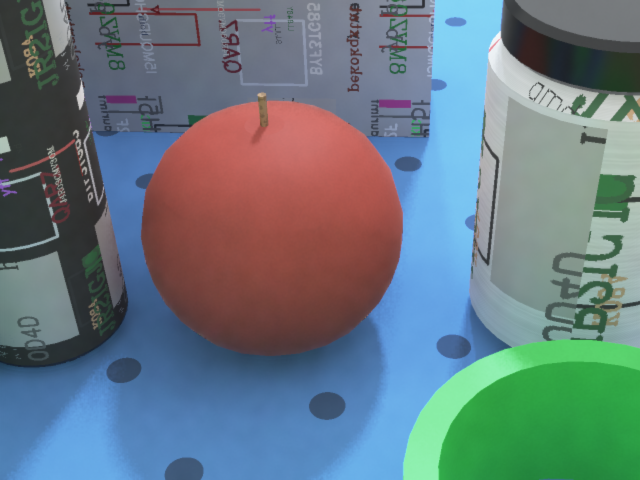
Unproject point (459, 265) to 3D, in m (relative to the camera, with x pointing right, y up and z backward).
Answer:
(0.051, -0.009, -0.349)

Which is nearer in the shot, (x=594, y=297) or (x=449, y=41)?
(x=594, y=297)

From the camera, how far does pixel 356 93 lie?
0.406 meters

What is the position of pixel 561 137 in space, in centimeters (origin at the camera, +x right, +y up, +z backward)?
(6.4, 2.7, -25.2)

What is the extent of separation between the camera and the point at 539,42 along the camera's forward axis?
0.246 m

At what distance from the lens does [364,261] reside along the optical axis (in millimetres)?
278

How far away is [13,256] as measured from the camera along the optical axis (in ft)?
0.921

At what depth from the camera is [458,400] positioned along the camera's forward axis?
23.4 cm

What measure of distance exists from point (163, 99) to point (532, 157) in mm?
204

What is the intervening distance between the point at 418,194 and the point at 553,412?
0.481 feet

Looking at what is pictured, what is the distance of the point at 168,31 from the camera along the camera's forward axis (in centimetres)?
39.6

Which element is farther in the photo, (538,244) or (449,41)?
(449,41)

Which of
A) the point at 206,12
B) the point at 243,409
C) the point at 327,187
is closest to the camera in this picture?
the point at 327,187

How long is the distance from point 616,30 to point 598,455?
0.115m

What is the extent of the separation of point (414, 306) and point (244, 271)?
0.281 ft

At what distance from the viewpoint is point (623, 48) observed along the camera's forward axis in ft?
0.769

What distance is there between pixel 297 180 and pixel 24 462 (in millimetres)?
118

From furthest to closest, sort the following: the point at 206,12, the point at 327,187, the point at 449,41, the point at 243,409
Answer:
the point at 449,41 → the point at 206,12 → the point at 243,409 → the point at 327,187

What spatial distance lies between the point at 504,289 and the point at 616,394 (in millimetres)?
58

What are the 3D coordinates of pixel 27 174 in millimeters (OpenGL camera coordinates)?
(-82, 18, -267)

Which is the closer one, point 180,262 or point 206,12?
point 180,262

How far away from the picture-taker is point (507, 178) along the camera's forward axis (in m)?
0.274

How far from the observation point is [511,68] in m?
0.261
